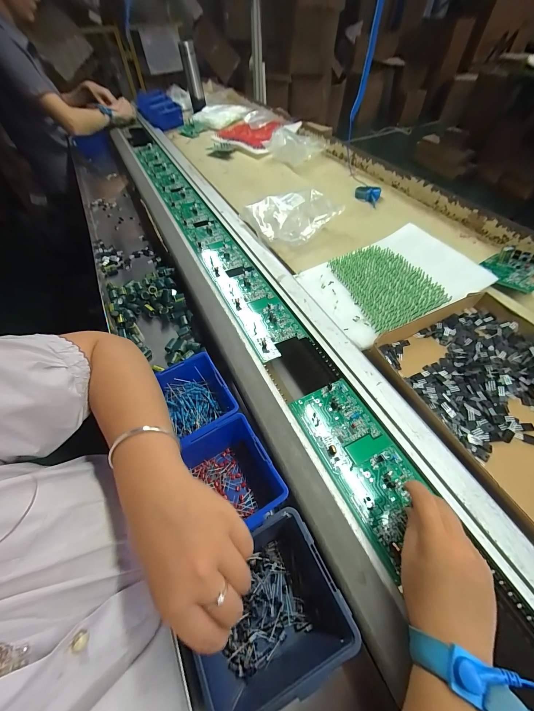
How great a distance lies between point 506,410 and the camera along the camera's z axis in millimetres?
358

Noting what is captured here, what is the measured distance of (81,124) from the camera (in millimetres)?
1161

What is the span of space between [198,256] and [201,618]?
1.938 feet

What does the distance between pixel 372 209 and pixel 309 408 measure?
23.17 inches

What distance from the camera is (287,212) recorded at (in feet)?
1.949

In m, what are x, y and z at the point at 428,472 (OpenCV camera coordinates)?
(0.191, 0.138, 0.320)

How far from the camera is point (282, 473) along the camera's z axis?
31.8cm

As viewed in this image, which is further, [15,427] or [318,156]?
[318,156]

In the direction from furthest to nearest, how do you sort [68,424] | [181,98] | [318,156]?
[181,98], [318,156], [68,424]

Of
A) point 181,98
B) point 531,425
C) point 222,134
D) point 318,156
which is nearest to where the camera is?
point 531,425

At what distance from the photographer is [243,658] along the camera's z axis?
0.258 metres

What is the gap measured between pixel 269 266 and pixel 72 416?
0.435 m

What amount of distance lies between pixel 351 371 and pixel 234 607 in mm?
302

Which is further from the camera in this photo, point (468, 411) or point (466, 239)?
point (466, 239)

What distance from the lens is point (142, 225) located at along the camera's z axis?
2.645 feet

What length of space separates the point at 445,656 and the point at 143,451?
267mm

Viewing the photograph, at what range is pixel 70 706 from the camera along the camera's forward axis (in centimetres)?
15.4

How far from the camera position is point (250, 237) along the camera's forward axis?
24.82 inches

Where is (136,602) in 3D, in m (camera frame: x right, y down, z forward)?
(-0.105, 0.197, 0.216)

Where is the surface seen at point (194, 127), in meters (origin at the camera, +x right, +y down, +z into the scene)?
(-0.315, -0.996, 1.178)

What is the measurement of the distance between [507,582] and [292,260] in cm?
58.3

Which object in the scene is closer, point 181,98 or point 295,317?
point 295,317

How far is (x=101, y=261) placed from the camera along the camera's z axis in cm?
68.0
